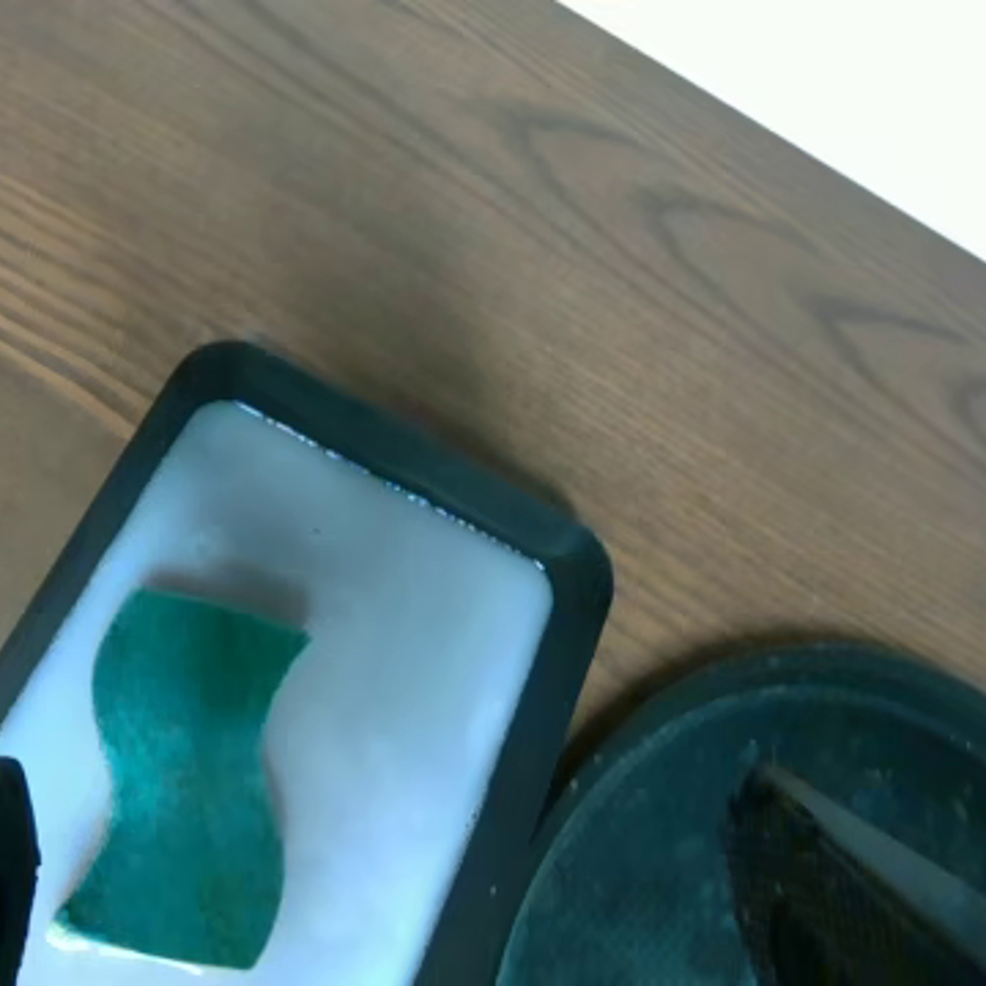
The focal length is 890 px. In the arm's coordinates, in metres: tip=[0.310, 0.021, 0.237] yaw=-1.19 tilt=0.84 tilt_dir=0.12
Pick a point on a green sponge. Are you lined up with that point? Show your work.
Green sponge: at (184, 880)
Where the gripper would land if it went straight down: (187, 812)
Error right in the picture ≈ 0.000 m
Error up in the picture ≈ -0.021 m
Picture right, in the arm's axes = (cos(yaw), sin(yaw)) = (cos(-1.19), sin(-1.19)) = (0.372, -0.928)
Picture up, in the arm's axes = (-sin(yaw), cos(yaw)) = (0.928, 0.372)
Move = error right * picture right + error up * picture up = 0.000 * (0.372, -0.928) + (-0.021) * (0.928, 0.372) = (-0.019, -0.008) m
New position = tip + move = (0.310, 0.021) + (-0.019, -0.008) = (0.291, 0.013) m
Length of the move = sqrt((-0.019)^2 + (-0.008)^2) = 0.021 m
Lined up (within 0.02 m)? 0.021 >= 0.02, so no
